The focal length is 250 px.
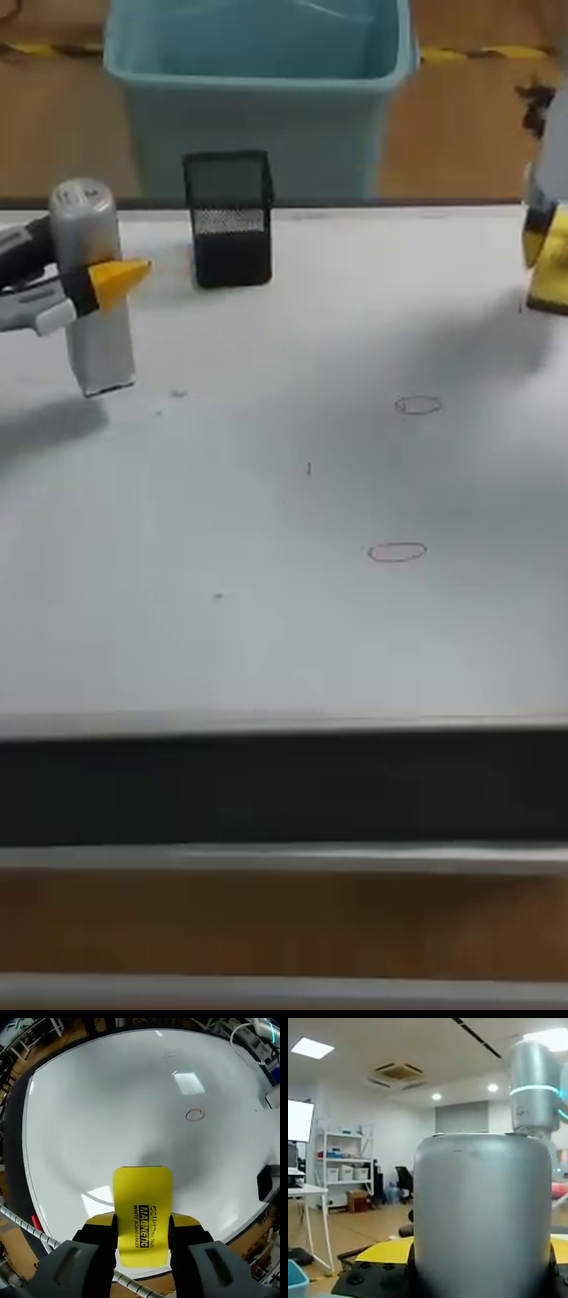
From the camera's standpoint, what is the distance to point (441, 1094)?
5.326m

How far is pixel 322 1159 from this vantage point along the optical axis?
14.321 feet

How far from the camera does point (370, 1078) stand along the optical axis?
4598 mm

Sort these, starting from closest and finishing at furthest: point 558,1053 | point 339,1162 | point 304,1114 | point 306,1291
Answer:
point 306,1291 < point 304,1114 < point 558,1053 < point 339,1162

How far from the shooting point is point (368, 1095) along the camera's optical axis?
534.0 centimetres

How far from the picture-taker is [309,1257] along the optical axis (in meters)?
2.033

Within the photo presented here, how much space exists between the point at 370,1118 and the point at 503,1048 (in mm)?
3314

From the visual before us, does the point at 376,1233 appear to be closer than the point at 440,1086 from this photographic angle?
Yes

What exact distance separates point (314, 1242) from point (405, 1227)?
1.439 metres

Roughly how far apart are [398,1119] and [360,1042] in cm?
283.7

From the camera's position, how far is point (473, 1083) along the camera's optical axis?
4621 mm

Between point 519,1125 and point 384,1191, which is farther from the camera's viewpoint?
point 384,1191

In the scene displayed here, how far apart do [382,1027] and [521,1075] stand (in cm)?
291.4

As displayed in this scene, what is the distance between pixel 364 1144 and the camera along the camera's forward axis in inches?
209.81

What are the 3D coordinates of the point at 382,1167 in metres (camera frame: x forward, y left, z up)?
(5.649, 1.056, -0.223)

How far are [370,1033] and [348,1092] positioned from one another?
2238 millimetres

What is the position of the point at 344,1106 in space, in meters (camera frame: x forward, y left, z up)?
(4.953, 1.813, 1.022)

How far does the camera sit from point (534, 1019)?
2351 millimetres

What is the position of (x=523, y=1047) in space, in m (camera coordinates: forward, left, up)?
(0.428, -0.183, 0.221)

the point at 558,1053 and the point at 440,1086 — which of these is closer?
the point at 558,1053

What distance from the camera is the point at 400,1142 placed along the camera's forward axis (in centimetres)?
596.8

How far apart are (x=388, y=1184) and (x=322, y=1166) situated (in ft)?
5.721

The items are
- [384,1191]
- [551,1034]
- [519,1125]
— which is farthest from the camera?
[384,1191]
